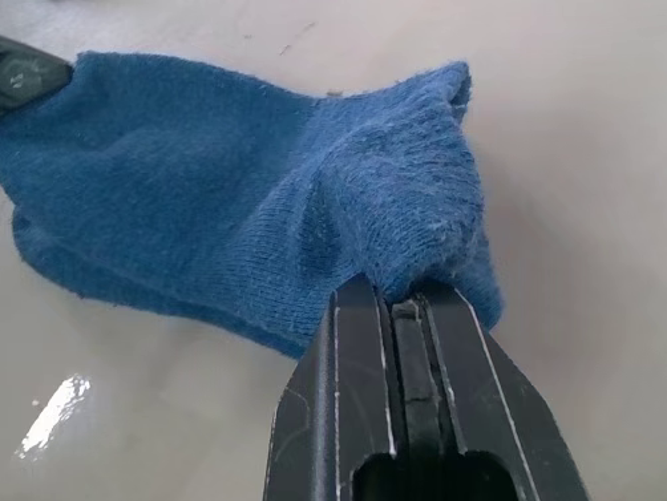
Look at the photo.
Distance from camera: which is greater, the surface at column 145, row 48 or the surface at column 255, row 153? surface at column 145, row 48
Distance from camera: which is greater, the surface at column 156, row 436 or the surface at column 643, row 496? surface at column 156, row 436
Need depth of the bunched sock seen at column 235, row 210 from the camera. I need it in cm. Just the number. 14.8
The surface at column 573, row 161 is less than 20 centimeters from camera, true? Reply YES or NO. YES.
